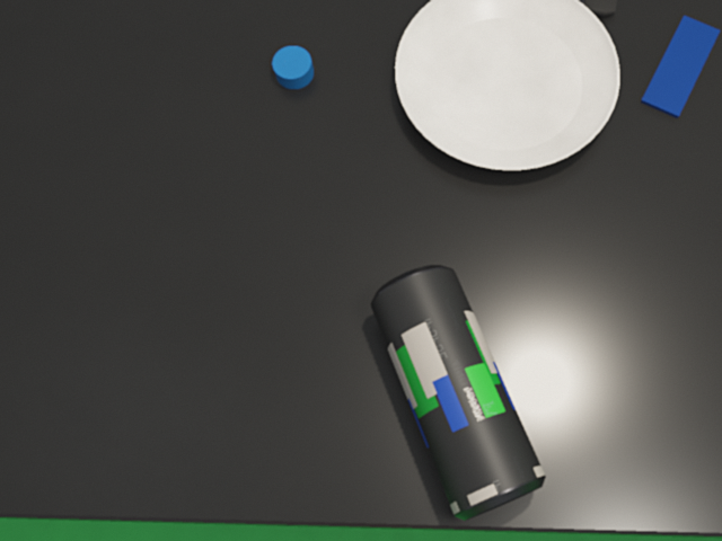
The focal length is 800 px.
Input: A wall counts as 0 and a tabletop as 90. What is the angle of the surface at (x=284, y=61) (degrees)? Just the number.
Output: 90
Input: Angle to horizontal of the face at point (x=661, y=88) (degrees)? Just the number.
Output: 0
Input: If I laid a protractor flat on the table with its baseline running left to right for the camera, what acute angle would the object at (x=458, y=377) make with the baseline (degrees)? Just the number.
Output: 69
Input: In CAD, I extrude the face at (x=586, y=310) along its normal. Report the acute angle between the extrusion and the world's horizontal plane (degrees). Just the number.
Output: 90
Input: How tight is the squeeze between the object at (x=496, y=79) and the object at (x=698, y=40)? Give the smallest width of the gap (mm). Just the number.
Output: 25
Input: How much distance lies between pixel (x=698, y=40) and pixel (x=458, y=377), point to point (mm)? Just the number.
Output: 303
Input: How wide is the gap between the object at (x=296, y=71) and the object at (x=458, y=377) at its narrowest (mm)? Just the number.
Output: 166
